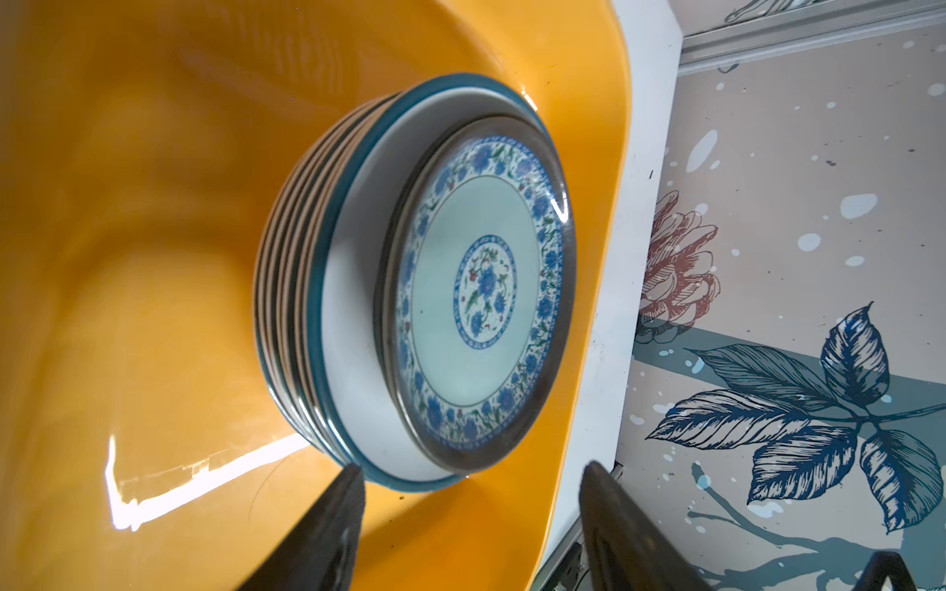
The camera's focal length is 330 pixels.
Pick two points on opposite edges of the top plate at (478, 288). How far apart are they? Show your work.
Actual span ≈ 14.3 cm
Edges: (472, 470), (482, 119)
Span in the image = √((482 - 472)² + (470 - 119)²) = 351 px
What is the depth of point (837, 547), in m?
0.478
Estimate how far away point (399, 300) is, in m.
0.115
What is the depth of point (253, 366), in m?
0.141
